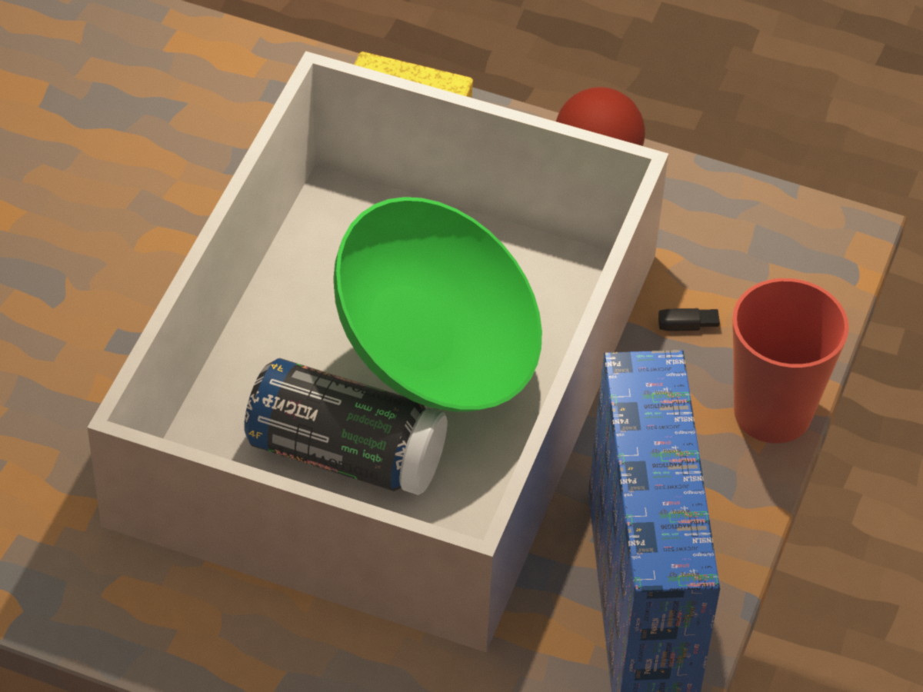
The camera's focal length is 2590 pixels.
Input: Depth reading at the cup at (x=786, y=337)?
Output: around 196 cm
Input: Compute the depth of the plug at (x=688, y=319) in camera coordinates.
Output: around 202 cm
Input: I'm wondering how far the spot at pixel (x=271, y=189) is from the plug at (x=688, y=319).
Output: around 34 cm
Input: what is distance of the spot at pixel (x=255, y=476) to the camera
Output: around 178 cm
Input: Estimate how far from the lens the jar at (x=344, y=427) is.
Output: around 188 cm
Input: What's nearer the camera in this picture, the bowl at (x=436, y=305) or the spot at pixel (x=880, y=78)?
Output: the bowl at (x=436, y=305)
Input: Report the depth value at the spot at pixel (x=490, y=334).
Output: around 197 cm
